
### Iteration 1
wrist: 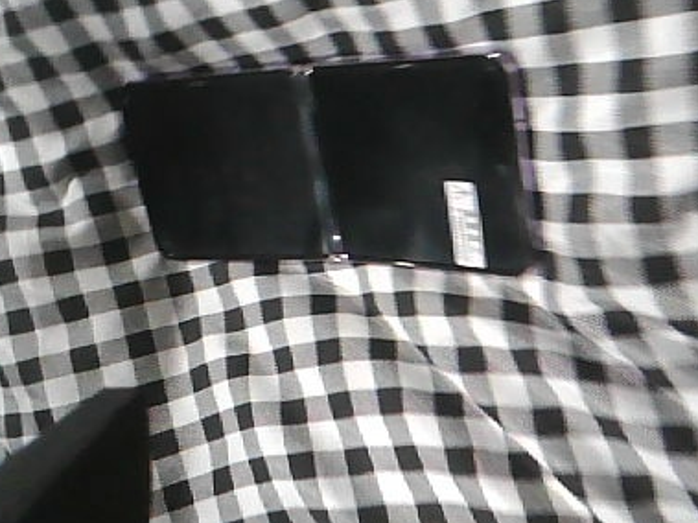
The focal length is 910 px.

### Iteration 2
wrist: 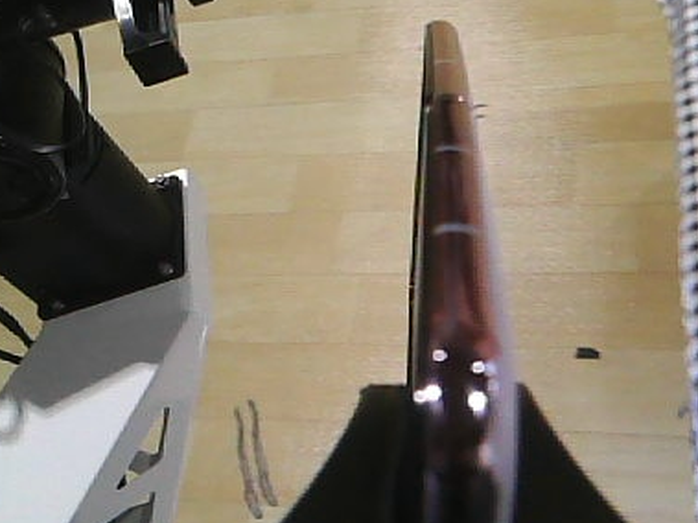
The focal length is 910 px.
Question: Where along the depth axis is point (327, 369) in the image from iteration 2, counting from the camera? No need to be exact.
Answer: approx. 1471 mm


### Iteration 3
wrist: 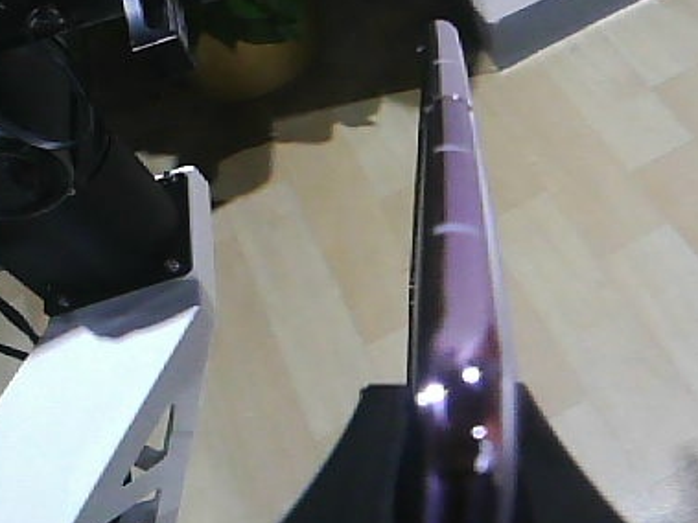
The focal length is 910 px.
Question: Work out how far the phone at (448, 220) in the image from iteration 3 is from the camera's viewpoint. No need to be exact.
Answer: approx. 128 mm


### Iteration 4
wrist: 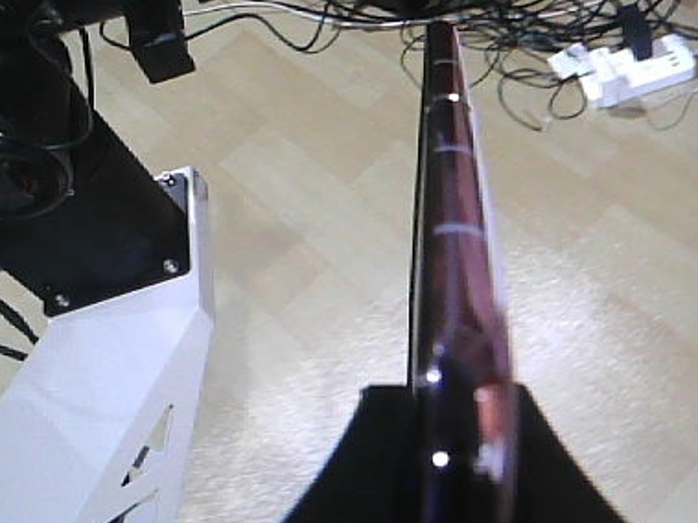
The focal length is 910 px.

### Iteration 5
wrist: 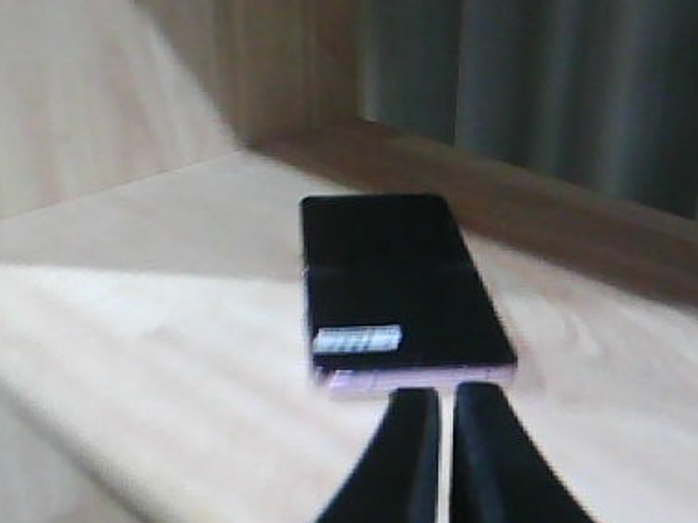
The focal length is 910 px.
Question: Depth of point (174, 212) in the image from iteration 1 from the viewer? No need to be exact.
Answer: approx. 368 mm

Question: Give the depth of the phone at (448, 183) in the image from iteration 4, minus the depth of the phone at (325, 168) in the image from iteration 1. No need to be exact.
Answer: -193 mm

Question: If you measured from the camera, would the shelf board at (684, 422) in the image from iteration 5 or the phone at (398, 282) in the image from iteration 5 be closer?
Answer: the shelf board

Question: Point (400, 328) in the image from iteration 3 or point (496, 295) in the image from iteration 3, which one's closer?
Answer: point (496, 295) in the image from iteration 3

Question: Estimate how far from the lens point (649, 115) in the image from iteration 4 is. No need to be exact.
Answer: approx. 1452 mm

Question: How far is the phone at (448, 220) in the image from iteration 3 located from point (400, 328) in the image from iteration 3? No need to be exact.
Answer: approx. 1257 mm

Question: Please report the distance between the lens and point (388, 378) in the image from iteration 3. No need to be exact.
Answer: approx. 1343 mm

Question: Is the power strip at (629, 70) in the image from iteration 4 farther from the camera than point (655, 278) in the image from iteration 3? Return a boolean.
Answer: true

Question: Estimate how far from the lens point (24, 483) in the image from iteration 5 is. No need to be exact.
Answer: approx. 510 mm

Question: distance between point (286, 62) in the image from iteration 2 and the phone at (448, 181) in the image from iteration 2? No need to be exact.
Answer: approx. 1804 mm

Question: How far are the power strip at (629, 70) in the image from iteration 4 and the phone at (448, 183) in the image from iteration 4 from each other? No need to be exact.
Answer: approx. 1465 mm

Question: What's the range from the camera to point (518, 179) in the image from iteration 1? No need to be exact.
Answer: approx. 283 mm

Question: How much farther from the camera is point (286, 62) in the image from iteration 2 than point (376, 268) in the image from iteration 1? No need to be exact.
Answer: 1538 mm

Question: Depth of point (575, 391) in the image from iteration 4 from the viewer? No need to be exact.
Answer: approx. 1240 mm

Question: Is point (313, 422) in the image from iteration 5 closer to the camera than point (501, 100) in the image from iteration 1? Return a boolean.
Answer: false

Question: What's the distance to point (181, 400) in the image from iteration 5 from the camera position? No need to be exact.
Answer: approx. 334 mm

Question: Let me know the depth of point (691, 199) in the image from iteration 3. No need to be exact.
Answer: approx. 1340 mm

